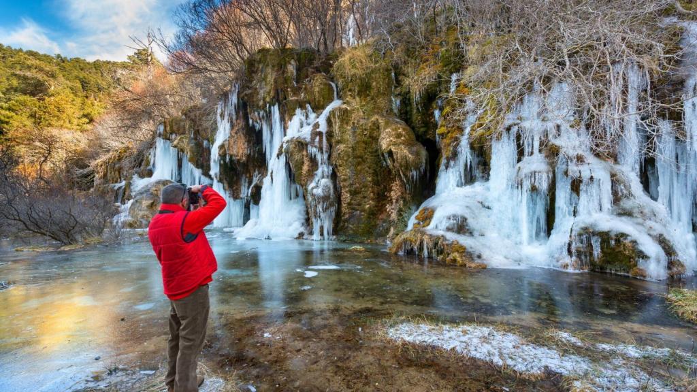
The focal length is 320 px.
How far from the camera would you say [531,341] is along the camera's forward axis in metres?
3.07

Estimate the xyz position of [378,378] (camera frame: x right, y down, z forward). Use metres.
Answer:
(0.23, 1.43, 2.49)

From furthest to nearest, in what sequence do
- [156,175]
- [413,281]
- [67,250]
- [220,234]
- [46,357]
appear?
[156,175], [220,234], [67,250], [413,281], [46,357]

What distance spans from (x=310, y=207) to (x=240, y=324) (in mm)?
8609

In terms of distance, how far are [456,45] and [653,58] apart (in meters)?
5.75

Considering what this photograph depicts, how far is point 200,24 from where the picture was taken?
16781 mm

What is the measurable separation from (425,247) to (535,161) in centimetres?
360

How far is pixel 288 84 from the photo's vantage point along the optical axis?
47.7ft

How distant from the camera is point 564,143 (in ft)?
26.6

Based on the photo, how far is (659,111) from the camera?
7363 mm

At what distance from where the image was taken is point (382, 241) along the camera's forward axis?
36.8ft

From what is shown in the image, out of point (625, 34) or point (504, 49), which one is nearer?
point (625, 34)

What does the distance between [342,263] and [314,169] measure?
5744 mm

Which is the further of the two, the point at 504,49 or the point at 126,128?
the point at 126,128

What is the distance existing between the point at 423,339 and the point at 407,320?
60 cm

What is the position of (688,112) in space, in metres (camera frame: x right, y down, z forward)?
(7.38, -1.81, 6.91)

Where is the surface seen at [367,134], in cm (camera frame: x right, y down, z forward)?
(72, -230, 1187)

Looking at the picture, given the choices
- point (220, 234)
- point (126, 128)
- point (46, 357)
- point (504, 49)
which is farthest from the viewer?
point (126, 128)

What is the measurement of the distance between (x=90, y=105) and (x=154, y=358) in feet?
116

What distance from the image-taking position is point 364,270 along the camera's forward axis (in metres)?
6.67

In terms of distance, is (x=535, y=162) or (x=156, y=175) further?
(x=156, y=175)

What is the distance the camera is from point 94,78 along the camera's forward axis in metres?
32.9

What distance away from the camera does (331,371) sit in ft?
8.52
